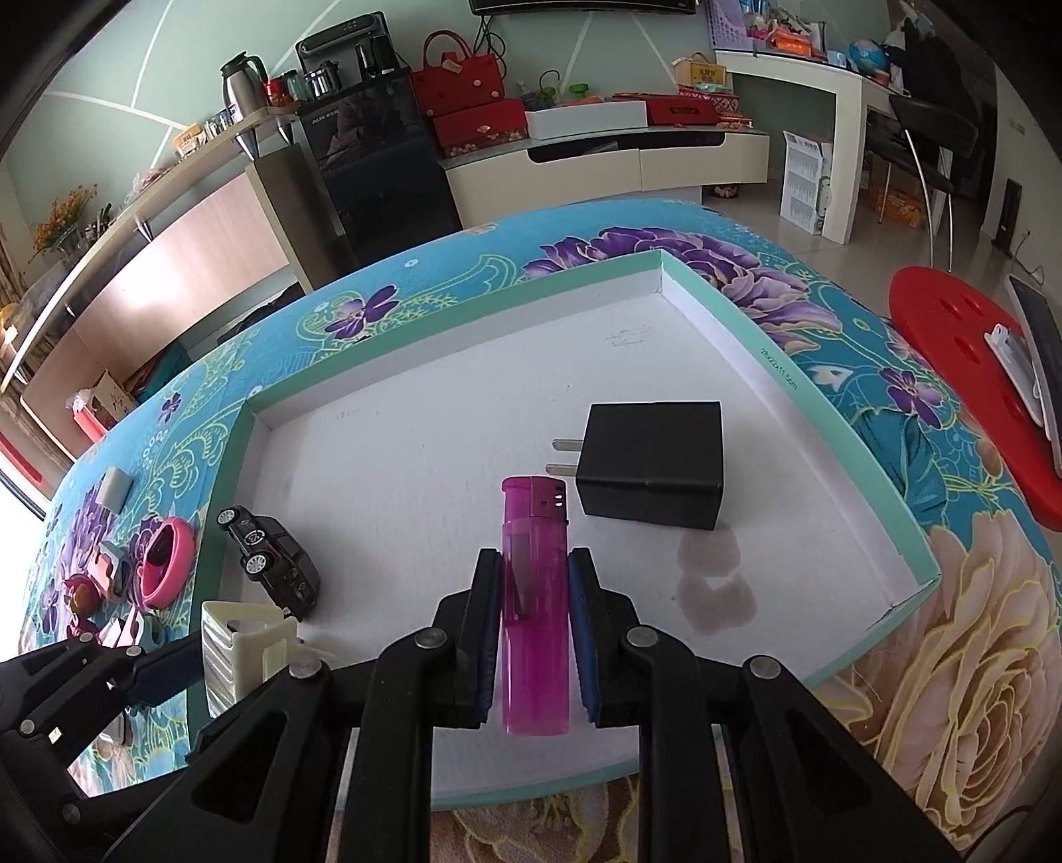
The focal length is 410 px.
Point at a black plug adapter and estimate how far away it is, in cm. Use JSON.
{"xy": [654, 465], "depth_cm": 13.3}
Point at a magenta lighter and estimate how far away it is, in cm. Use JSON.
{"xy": [535, 597], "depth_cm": 11.1}
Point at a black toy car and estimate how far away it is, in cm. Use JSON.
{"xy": [275, 563], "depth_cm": 13.7}
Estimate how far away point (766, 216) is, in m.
1.228
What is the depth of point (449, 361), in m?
0.235
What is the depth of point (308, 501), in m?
0.193
